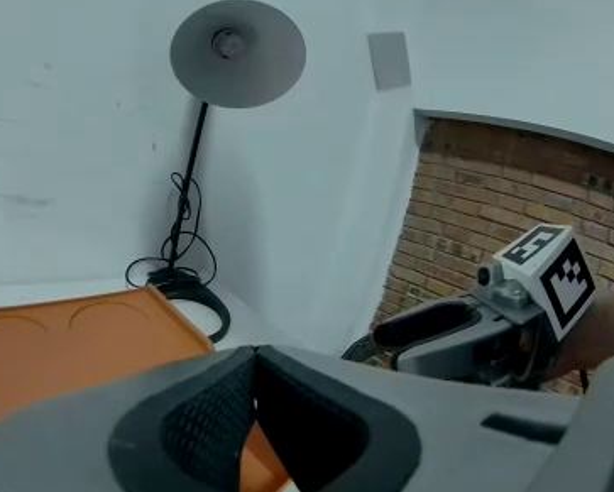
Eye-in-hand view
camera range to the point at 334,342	121cm
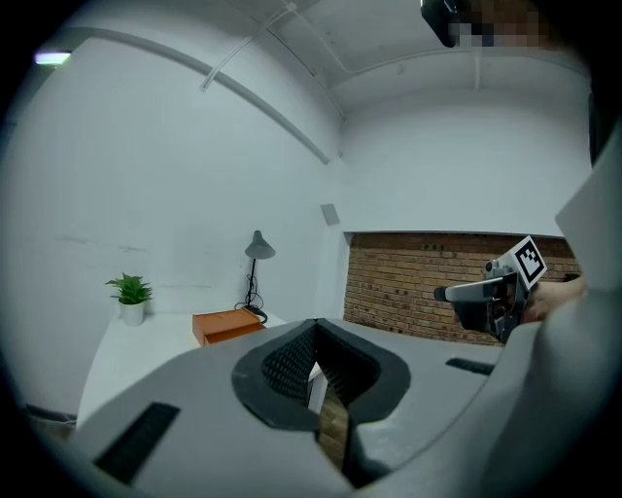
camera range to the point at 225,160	70cm
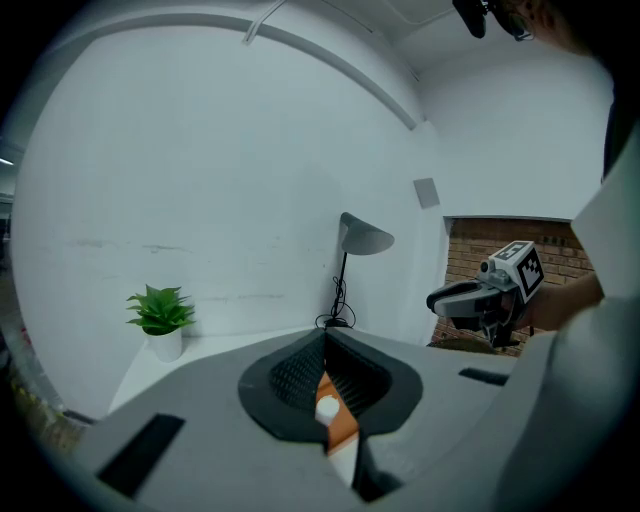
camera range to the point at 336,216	63cm
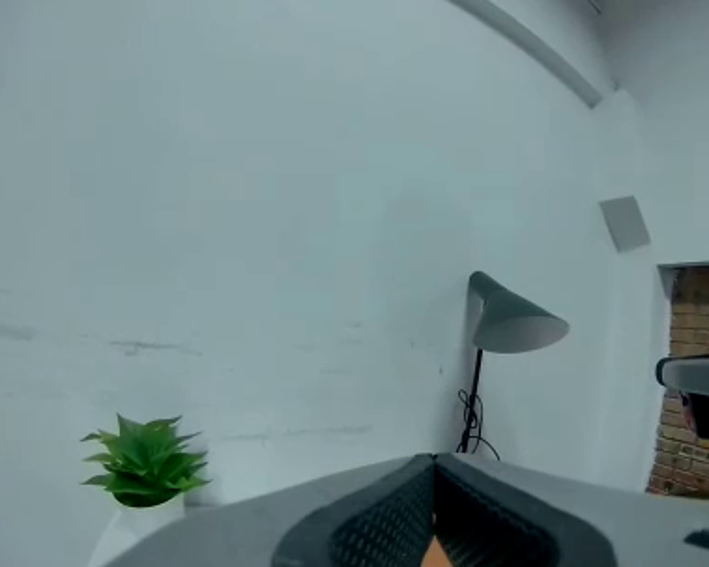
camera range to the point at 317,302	52cm
